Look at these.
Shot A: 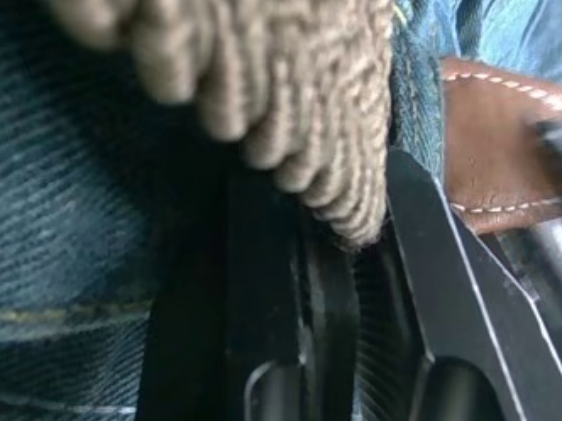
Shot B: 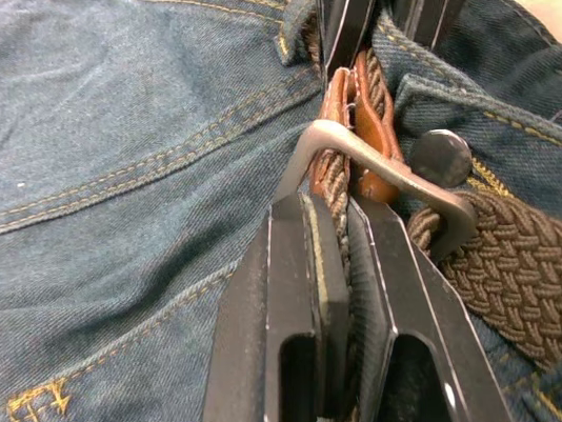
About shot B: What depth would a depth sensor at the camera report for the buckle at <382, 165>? 8.2 cm
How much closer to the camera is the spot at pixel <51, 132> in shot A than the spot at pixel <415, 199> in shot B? 2.5 cm
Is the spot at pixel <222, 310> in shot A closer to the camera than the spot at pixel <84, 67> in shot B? Yes
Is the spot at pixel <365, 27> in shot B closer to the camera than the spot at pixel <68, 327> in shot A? No
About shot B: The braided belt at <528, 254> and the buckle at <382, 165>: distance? 3.4 cm
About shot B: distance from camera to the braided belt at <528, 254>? 8.1 cm
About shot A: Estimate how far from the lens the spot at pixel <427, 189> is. 7.3 cm
